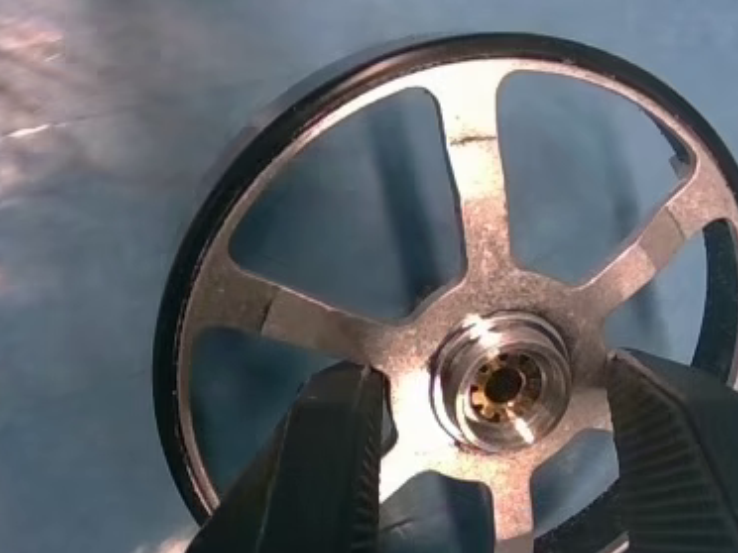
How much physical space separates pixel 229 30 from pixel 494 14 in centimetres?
4.1

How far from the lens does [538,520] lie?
129mm

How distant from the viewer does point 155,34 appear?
11.5cm

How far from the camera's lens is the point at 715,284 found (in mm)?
111

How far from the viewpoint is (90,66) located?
0.369ft

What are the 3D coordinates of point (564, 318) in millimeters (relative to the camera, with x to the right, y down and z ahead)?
(25, 5, 99)

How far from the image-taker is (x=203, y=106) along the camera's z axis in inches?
4.64

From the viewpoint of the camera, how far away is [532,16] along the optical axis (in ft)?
0.411

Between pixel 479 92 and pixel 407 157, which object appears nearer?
pixel 479 92

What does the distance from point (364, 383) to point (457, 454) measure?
0.023 metres

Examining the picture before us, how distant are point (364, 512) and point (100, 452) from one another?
5.9 cm

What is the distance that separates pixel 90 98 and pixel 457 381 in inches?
2.57

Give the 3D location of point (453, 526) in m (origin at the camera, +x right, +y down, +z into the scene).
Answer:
(0.015, 0.043, 0.133)

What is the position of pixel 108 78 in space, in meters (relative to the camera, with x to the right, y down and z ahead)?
(-0.037, -0.028, 0.113)

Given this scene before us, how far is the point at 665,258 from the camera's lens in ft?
0.335

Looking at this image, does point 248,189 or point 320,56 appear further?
point 320,56

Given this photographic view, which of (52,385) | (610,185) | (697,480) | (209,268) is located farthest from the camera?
(610,185)

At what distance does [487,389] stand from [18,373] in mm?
66

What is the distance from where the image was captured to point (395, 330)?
9.7 cm

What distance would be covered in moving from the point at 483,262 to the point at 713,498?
39 mm

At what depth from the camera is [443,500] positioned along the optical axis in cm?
13.2

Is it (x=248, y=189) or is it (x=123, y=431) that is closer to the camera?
(x=248, y=189)

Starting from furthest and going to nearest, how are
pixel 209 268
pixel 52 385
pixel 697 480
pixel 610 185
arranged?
pixel 610 185 > pixel 52 385 > pixel 209 268 > pixel 697 480
